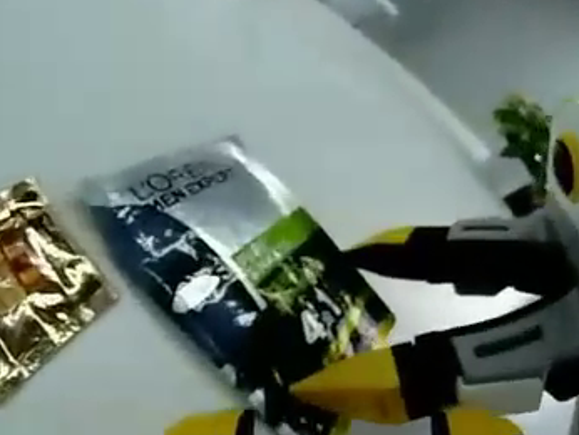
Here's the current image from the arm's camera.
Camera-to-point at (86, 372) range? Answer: approximately 9.4 cm
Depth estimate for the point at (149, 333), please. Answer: approximately 11.7 cm
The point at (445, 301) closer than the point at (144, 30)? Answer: no
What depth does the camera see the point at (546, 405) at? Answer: approximately 32.1 cm
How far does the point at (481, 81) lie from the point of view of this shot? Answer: approximately 235.2 cm
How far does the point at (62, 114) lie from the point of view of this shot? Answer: approximately 14.5 cm
